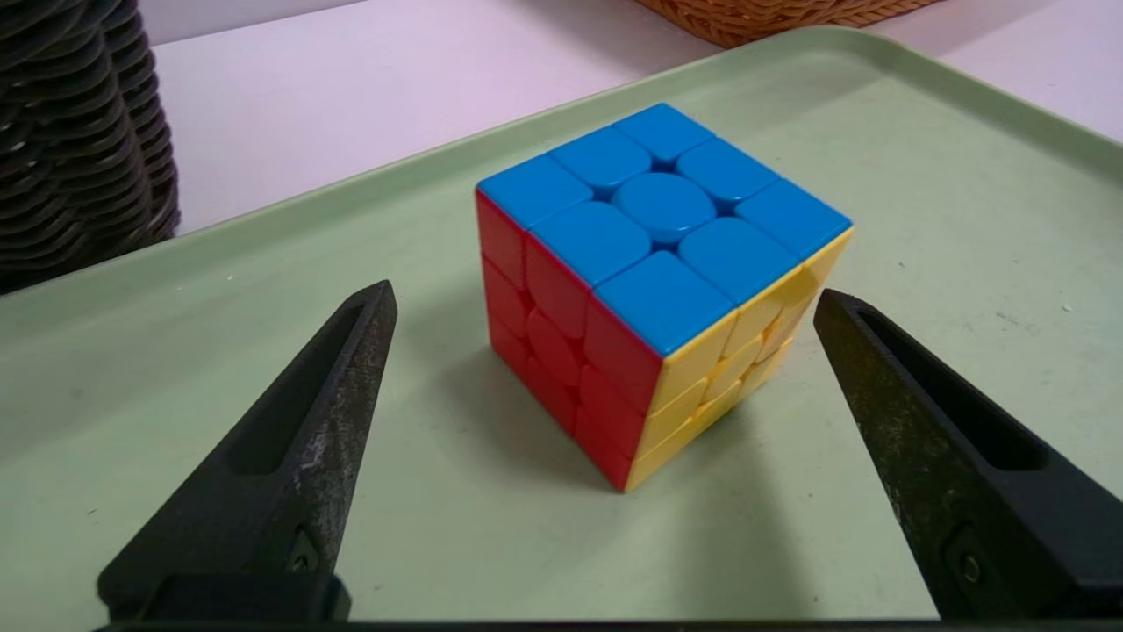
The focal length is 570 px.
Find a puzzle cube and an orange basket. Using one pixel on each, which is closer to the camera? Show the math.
Puzzle cube: at (661, 251), depth ≈ 10.3 cm
Orange basket: at (726, 32), depth ≈ 27.7 cm
Comparison: 10.3 < 27.7
Closer: puzzle cube
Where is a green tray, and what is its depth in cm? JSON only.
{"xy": [976, 185], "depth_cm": 21.6}
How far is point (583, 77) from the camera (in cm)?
26.2
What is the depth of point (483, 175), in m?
0.205
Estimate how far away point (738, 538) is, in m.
0.127
